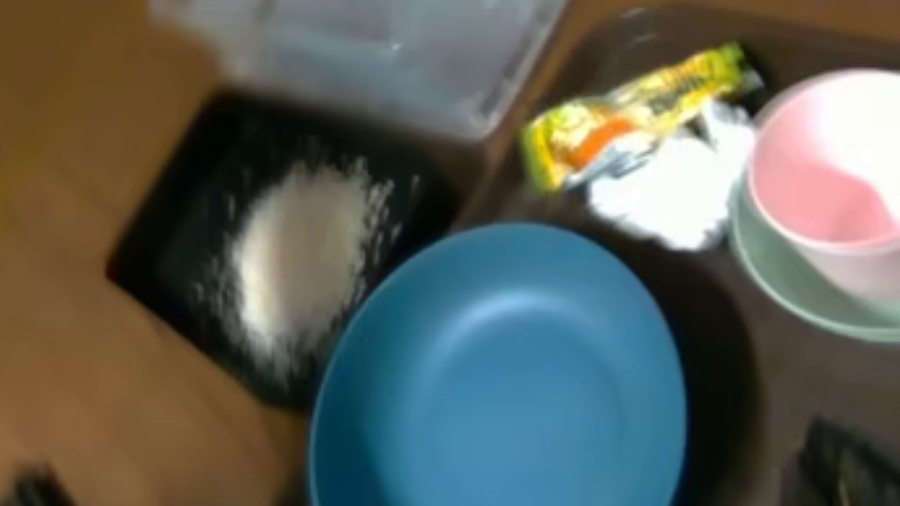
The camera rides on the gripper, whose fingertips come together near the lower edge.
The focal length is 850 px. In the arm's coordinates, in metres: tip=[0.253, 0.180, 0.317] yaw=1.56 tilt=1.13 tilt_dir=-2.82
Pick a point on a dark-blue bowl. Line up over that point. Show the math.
Dark-blue bowl: at (499, 429)
Spot straight below the gripper: below the image
Offset right in the image ≈ -0.137 m
Offset up in the image ≈ 0.120 m
Image right, in the arm's axes = (cos(yaw), sin(yaw)) = (cos(1.56), sin(1.56)) = (0.011, 1.000)
Image up, in the arm's axes = (-sin(yaw), cos(yaw)) = (-1.000, 0.011)
Move = offset right × image right + offset up × image up = -0.137 × (0.011, 1.000) + 0.120 × (-1.000, 0.011) = (-0.122, -0.136) m
New position = tip + move = (0.253, 0.180) + (-0.122, -0.136) = (0.131, 0.044) m
Distance to move = √((-0.122)² + (-0.136)²) = 0.183 m
Lined up before moving (within 0.02 m)? 0.183 ≥ 0.02, so no
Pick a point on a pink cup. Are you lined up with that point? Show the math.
Pink cup: at (870, 157)
Spot straight below the gripper: below the image
Offset right in the image ≈ 0.065 m
Offset up in the image ≈ 0.167 m
Image right, in the arm's axes = (cos(yaw), sin(yaw)) = (cos(1.56), sin(1.56)) = (0.011, 1.000)
Image up, in the arm's axes = (-sin(yaw), cos(yaw)) = (-1.000, 0.011)
Move = offset right × image right + offset up × image up = 0.065 × (0.011, 1.000) + 0.167 × (-1.000, 0.011) = (-0.166, 0.067) m
New position = tip + move = (0.253, 0.180) + (-0.166, 0.067) = (0.087, 0.247) m
Distance to move = √((-0.166)² + 0.067²) = 0.179 m
Lined up (within 0.02 m)? 0.179 ≥ 0.02, so no
